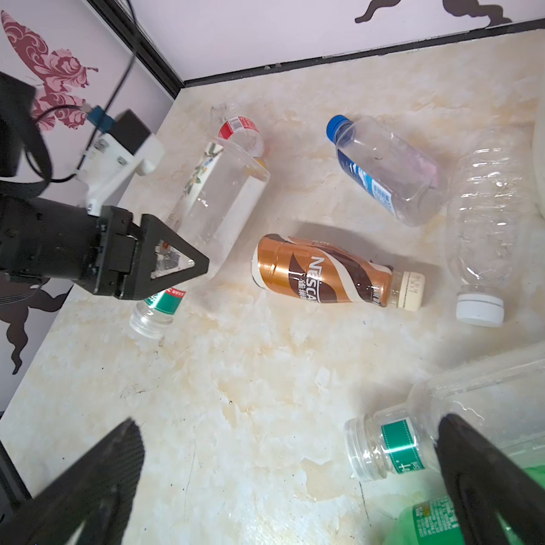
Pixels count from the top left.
> need to line the fingers up with the blue-capped bottle at column 396, row 173, which way, left or right? Reply in plain English.
The answer is right.
> In the robot's wrist image, does the tool tip move up or down to aim at the blue-capped bottle at column 396, row 173? Reply in plain English.
Camera frame says up.
> To line the hand up with the green bottle at column 426, row 525, how far left or right, and how far up or down? Reply in plain English.
Move the gripper 3.3 inches right and 5.2 inches down.
> from the fingertips, is the frosted red-capped bottle at column 233, row 126 under 40 inches away
Yes.
> How much reach is still needed along the approach axis to get level with the blue-capped bottle at column 396, row 173? Reply in plain English.
9.0 inches more.
> How far does the TCP still need to travel forward to reach the level of the green bottle at column 426, row 525? Reply in plain English.
1.5 inches along the approach axis.
